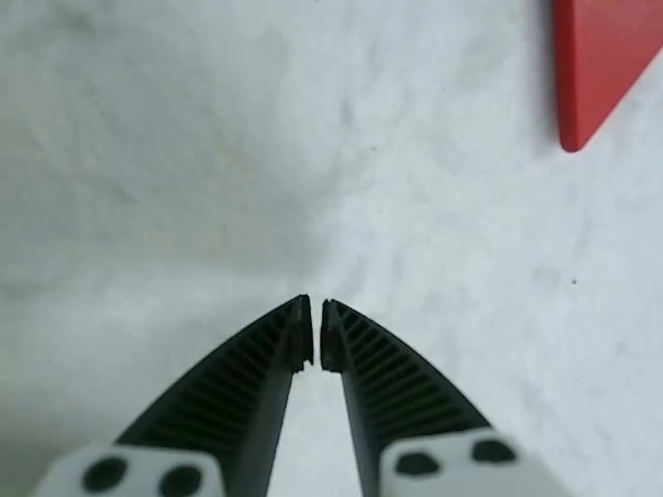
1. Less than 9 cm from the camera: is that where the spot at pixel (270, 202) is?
No
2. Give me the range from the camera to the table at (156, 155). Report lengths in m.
0.131 m
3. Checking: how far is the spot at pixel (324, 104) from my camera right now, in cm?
12.8 cm
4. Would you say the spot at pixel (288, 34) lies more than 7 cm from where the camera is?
Yes
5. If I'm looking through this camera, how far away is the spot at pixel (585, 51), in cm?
11.5 cm
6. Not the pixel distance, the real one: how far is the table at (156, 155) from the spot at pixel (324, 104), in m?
0.049 m
